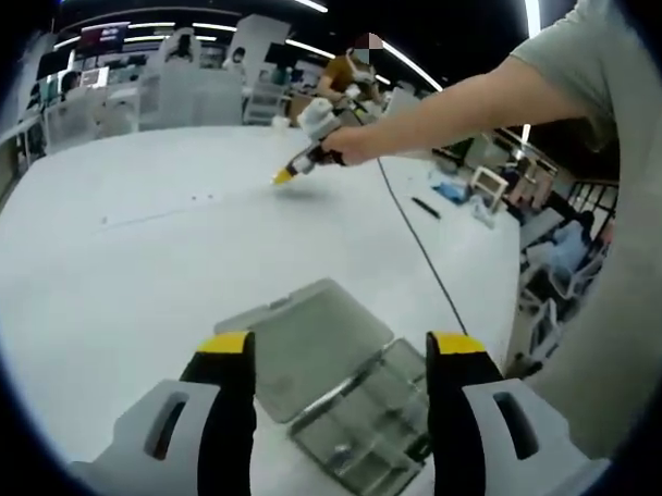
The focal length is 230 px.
**Question:** Can you tell how far the white table near (143, 267) is from the camera in cm?
**Answer:** Estimated at 24.6 centimetres.

**Question:** Find the depth of point (481, 79). Answer in cm.
**Answer:** 20.7 centimetres.

**Question:** I need to know: is point (482, 186) nearer the camera than point (291, 199) is? (Y/N)
**Answer:** N.

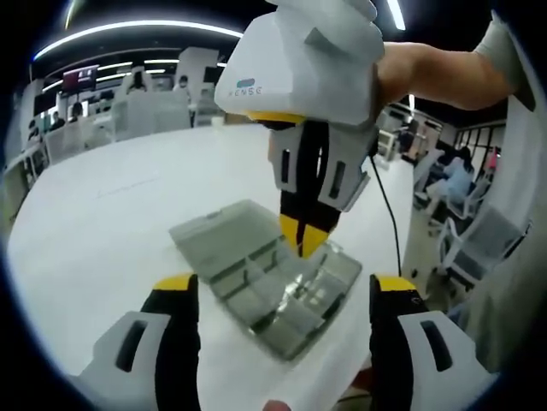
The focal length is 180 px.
**Question:** Can you tell how far point (269, 175) is from the camera in cm?
**Answer:** Estimated at 52.3 centimetres.

**Question:** Find the depth of the box near (267, 284). Answer in cm.
**Answer:** 22.8 centimetres.

**Question:** I need to know: is point (390, 231) nearer the camera than point (393, 87) is? (Y/N)
**Answer:** N.

